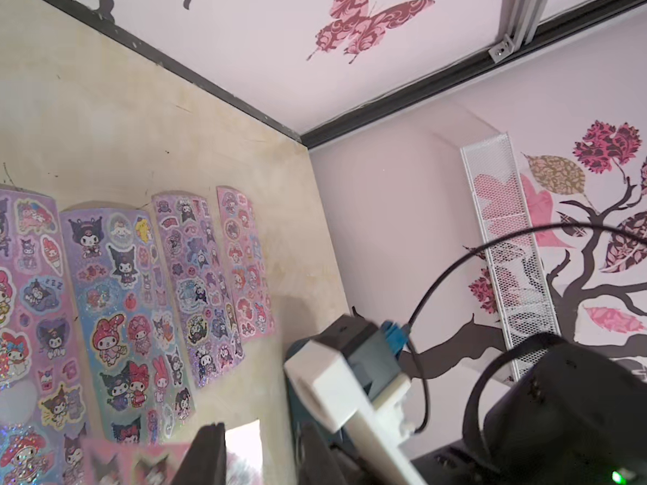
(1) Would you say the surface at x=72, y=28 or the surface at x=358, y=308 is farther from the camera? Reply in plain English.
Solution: The surface at x=358, y=308 is farther.
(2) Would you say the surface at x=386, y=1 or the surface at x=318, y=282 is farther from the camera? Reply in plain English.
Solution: The surface at x=318, y=282 is farther.
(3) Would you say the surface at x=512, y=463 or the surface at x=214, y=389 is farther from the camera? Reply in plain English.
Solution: The surface at x=214, y=389 is farther.
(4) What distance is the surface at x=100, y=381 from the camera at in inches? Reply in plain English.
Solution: The surface at x=100, y=381 sits about 8.7 inches away.
